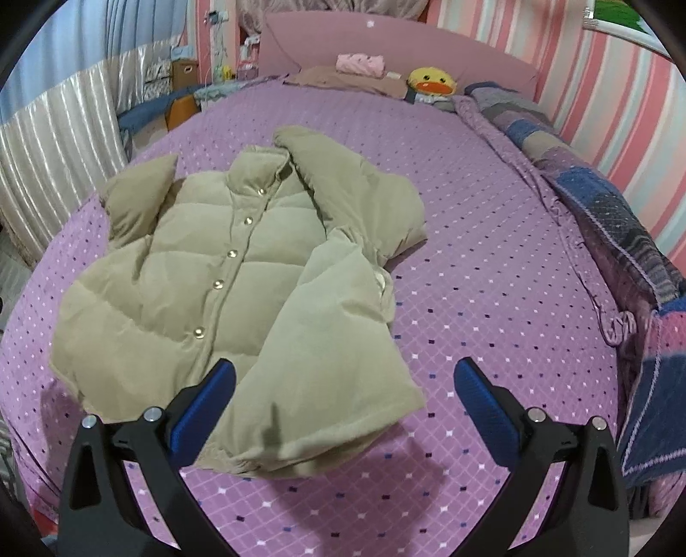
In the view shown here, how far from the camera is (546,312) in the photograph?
0.395 metres

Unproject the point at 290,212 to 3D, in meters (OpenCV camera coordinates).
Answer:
(-0.083, -0.110, 0.403)

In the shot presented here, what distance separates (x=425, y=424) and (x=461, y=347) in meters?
0.126

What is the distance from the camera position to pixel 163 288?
11.21 inches

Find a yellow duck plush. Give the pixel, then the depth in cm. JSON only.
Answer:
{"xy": [431, 84], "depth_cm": 118.5}

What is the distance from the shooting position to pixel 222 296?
0.979 feet

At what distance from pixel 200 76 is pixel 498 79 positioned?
7.476 ft

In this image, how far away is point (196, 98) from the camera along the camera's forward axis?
1.381 metres

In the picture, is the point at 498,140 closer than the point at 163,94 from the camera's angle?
Yes

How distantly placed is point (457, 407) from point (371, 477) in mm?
140

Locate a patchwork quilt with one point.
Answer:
(600, 206)

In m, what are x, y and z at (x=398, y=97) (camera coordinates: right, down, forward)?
(0.306, -1.021, 1.175)

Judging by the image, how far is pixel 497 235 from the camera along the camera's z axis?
51.3cm

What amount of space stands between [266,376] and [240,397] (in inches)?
1.27

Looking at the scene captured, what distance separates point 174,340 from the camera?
0.828 feet

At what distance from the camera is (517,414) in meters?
0.069

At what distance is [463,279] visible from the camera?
421mm

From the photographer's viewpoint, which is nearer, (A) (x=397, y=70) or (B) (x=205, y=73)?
(A) (x=397, y=70)

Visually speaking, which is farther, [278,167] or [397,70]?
[397,70]
